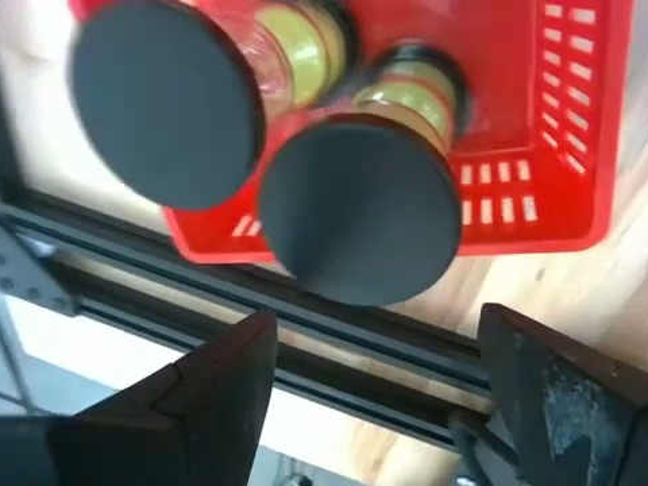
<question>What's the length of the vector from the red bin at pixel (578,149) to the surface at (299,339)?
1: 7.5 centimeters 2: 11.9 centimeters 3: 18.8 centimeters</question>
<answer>3: 18.8 centimeters</answer>
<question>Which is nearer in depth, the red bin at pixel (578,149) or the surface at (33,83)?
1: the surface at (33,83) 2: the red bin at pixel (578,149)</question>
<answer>2: the red bin at pixel (578,149)</answer>
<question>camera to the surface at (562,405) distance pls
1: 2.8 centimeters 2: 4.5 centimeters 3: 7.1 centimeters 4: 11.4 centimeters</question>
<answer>3: 7.1 centimeters</answer>
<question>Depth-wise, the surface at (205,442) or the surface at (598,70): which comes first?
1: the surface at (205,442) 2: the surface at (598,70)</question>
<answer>1: the surface at (205,442)</answer>
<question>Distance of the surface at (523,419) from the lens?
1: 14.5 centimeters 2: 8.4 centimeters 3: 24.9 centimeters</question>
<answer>2: 8.4 centimeters</answer>
